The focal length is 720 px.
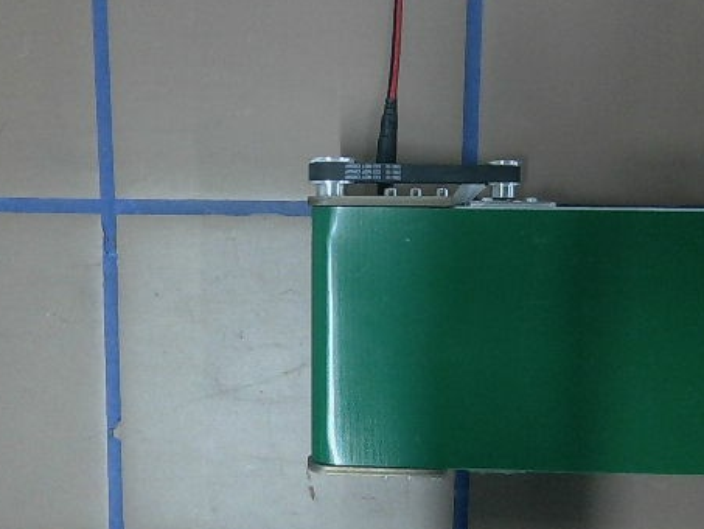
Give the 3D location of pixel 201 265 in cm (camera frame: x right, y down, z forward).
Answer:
(-10.1, 0.1, 48.3)

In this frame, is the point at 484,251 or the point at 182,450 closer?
the point at 484,251

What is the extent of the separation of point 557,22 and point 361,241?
19.3 cm

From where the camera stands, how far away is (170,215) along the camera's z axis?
1.580 feet

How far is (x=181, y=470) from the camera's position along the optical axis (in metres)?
0.49

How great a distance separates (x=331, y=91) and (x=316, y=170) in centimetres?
8.7

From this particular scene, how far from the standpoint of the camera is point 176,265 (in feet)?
1.59

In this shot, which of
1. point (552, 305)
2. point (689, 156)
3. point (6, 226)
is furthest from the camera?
point (6, 226)

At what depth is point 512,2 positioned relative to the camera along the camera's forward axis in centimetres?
45.9

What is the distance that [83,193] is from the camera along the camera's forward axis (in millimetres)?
484

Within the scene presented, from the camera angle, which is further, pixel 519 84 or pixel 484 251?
pixel 519 84

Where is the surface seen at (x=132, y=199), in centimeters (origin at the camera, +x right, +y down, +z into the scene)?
(-14.5, -4.3, 48.2)

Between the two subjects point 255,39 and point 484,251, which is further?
point 255,39

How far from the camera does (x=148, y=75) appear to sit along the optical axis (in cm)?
47.6

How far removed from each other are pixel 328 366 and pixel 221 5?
0.24 m

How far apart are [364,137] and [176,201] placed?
13.1 centimetres

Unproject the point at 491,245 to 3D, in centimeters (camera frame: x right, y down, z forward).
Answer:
(7.7, -1.1, 39.7)

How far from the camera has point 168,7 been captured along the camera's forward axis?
47.2 cm

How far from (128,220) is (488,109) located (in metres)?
0.25

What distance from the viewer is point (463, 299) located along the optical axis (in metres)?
0.40

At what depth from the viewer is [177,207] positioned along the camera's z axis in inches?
18.94

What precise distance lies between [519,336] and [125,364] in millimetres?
266

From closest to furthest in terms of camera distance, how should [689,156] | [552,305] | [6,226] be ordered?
[552,305] < [689,156] < [6,226]
